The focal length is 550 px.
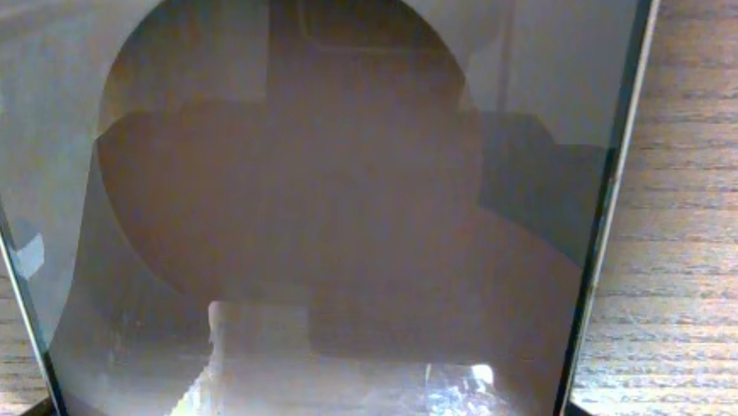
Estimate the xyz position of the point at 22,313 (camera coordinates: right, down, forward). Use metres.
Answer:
(-0.053, 0.016, 0.079)

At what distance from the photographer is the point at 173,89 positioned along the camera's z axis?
6.8 cm

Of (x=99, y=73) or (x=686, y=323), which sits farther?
(x=686, y=323)

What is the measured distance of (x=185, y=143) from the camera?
0.231 ft

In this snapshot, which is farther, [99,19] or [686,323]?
[686,323]

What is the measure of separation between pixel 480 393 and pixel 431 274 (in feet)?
0.072

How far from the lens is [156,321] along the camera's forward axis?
0.260 feet

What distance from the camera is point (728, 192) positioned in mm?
80

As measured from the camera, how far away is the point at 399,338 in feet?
0.269

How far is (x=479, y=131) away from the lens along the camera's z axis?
7.2cm

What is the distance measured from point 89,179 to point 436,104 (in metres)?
0.047

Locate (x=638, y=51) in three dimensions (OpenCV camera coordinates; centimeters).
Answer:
(3.2, -1.9, 6.9)

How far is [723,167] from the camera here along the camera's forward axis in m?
0.078

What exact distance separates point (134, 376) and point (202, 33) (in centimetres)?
5.2

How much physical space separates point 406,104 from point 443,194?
0.013m

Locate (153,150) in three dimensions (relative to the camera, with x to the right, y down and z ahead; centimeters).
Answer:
(-2.8, -0.8, 7.1)

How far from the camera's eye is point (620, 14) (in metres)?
0.068

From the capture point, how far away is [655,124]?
0.246 ft

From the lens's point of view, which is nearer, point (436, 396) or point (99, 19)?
point (99, 19)

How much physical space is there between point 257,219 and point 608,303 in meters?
0.054
